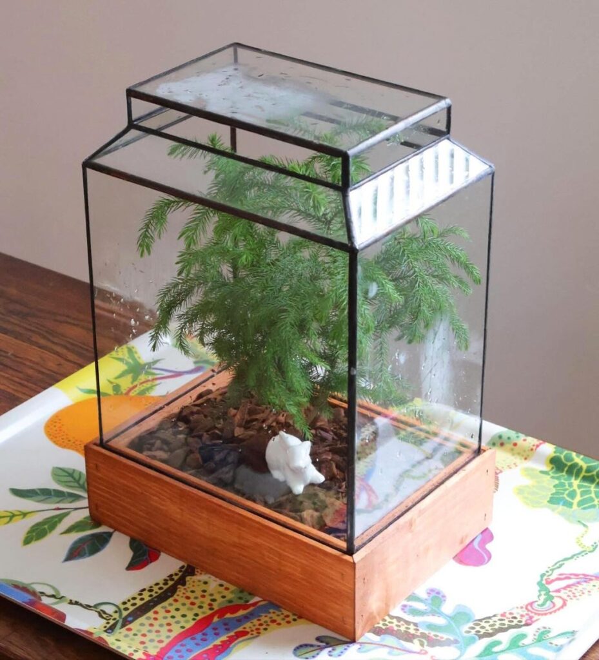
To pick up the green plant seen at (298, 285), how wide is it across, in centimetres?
Roughly 21 centimetres
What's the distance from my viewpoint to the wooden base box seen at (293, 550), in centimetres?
Roughly 115 centimetres
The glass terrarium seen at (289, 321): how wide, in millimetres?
Roughly 252 millimetres
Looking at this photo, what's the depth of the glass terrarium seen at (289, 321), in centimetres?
Roughly 113 centimetres
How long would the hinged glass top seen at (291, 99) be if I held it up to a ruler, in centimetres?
Roughly 20 centimetres
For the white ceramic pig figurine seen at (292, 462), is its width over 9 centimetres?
No
